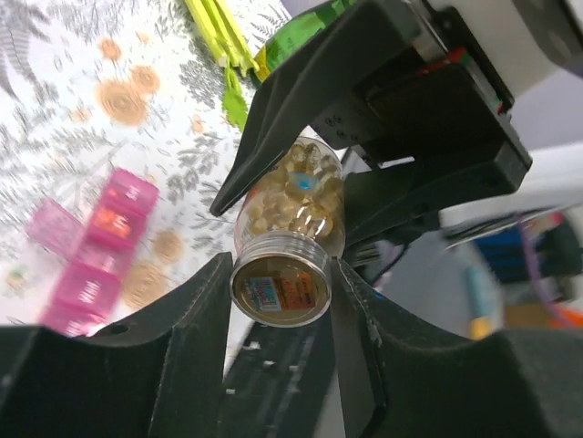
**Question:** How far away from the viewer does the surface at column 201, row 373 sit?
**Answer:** 95 millimeters

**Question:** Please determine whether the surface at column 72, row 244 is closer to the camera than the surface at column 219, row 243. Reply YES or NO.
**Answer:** YES

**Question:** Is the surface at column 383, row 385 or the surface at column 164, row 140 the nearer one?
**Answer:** the surface at column 383, row 385

